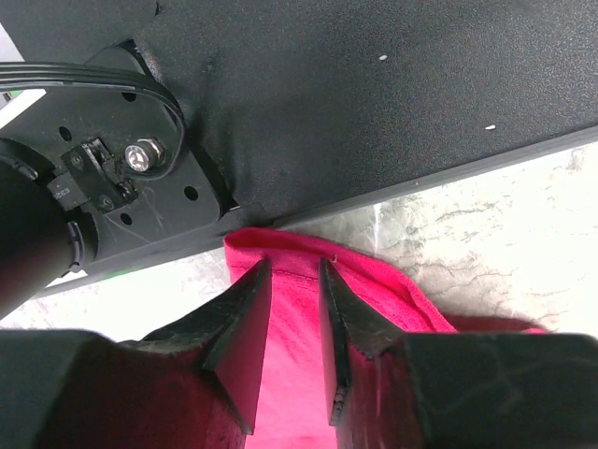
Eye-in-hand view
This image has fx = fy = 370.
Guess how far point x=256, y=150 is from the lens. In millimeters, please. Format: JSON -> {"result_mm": 131}
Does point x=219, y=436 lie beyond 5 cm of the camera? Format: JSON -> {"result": true}
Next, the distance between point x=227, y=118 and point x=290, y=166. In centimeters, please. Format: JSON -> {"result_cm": 2.7}
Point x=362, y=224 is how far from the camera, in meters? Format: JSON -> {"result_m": 0.136}
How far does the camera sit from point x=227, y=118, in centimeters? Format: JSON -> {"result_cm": 12.8}
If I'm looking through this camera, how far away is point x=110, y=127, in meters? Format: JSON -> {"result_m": 0.139}
